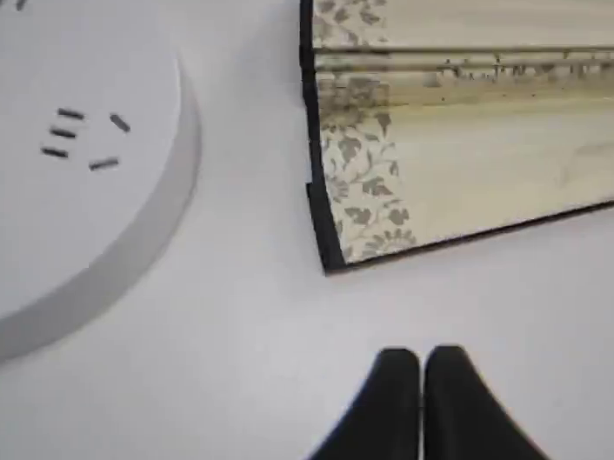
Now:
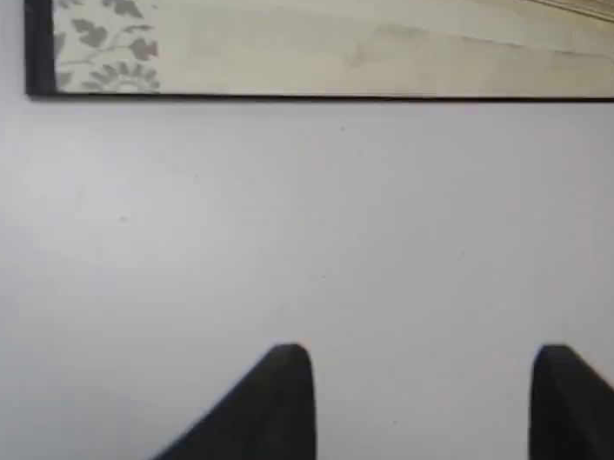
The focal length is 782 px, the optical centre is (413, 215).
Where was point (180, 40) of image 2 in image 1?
[424, 202]
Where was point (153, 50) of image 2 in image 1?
[405, 215]
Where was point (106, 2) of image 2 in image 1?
[365, 189]
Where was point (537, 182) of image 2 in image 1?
out of view
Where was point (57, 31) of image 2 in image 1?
[336, 220]
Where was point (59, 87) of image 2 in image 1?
[346, 260]
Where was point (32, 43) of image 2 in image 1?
[321, 233]
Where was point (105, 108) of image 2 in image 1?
[380, 269]
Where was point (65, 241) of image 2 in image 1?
hidden
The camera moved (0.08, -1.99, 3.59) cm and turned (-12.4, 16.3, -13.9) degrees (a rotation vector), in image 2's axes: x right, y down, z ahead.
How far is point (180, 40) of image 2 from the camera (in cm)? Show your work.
Match in image 1: (424, 202)
Lens distortion: small
With the camera's turn undone = (424, 202) rotated by (12.4, -16.3, 13.9) degrees = (219, 1)
Parallax in x = 219 - 180 = 39 px
Pixels from centre = 219 - 413 = -194 px
Depth = (focal length · move right - pixels from centre · move ahead) / parallax = (782 · 0.08 - (-194) · 3.59) / 39 = (62.56 - (-696.46)) / 39 = 759.02 / 39 = 19.5 cm
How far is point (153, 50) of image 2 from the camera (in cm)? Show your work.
Match in image 1: (405, 215)
Lens distortion: small
With the camera's turn undone = (405, 215) rotated by (12.4, -16.3, 13.9) degrees = (196, 9)
Parallax in x = 196 - 153 = 43 px
Pixels from centre = 196 - 413 = -217 px
Depth = (focal length · move right - pixels from centre · move ahead) / parallax = (782 · 0.08 - (-217) · 3.59) / 43 = (62.56 - (-779.03)) / 43 = 841.59 / 43 = 19.6 cm
